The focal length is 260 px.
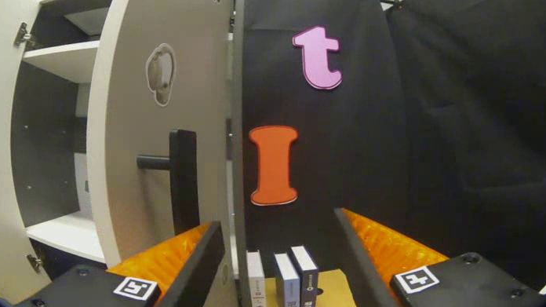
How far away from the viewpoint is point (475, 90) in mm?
649

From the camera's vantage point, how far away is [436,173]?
0.833 m

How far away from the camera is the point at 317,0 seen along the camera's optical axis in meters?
0.933

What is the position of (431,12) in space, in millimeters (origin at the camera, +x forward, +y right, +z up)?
(758, 702, 644)

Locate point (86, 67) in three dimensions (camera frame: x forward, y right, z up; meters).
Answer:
(0.452, -0.456, 0.214)

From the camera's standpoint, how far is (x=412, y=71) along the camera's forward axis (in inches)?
35.70

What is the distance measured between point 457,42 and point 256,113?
841 millimetres

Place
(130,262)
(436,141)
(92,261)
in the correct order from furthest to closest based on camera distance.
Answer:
(436,141), (92,261), (130,262)

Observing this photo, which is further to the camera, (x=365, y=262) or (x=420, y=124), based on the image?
(x=420, y=124)

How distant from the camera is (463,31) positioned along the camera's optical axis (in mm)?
639

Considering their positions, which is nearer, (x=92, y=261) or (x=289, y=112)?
(x=92, y=261)

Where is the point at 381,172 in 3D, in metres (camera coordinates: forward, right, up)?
(0.928, 0.426, -0.097)

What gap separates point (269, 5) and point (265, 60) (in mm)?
337

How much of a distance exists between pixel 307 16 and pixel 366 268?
1.089 meters

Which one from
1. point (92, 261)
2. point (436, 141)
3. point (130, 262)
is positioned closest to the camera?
point (130, 262)

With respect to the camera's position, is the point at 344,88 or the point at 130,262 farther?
the point at 344,88

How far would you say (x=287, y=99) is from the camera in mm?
868

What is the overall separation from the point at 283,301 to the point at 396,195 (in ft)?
2.149

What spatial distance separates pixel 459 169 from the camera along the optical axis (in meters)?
0.737

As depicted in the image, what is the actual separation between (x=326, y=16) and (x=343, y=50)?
20.9 cm

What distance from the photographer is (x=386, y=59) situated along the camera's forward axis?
37.09 inches

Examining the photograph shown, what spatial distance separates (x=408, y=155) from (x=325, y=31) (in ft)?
2.266

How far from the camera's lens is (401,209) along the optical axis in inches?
37.24
